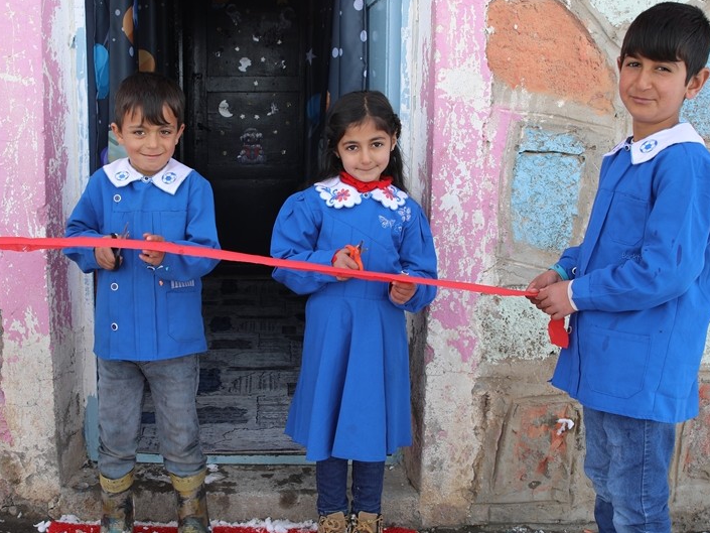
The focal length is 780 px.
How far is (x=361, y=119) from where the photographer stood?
228 cm

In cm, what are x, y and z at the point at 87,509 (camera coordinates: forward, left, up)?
(261, 93, -85)

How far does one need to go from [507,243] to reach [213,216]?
1.00 metres

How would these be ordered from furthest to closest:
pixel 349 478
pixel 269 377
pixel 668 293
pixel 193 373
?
1. pixel 269 377
2. pixel 349 478
3. pixel 193 373
4. pixel 668 293

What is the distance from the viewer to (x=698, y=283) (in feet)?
6.73

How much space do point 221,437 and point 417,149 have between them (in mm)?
1394

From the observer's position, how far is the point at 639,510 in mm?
2077

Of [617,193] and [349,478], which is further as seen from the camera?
[349,478]

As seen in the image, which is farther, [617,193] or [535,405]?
[535,405]

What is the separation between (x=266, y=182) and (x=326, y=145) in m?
4.96

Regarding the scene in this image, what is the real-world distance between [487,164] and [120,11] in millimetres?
1634

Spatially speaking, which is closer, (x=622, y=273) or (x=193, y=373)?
(x=622, y=273)

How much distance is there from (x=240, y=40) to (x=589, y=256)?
578cm

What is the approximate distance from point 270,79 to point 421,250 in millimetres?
5353

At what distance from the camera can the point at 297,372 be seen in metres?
4.05

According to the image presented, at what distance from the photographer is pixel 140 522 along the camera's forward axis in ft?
8.62

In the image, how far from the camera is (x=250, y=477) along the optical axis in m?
2.78

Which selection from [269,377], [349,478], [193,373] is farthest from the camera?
[269,377]

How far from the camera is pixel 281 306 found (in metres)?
5.56

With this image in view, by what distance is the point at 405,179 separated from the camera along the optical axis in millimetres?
2765

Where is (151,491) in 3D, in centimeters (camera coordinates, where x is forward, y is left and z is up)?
(263, 71, -78)

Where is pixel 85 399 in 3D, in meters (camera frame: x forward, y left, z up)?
(2.80, 1.01, -0.50)

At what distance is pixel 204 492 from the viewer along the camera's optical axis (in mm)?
2500
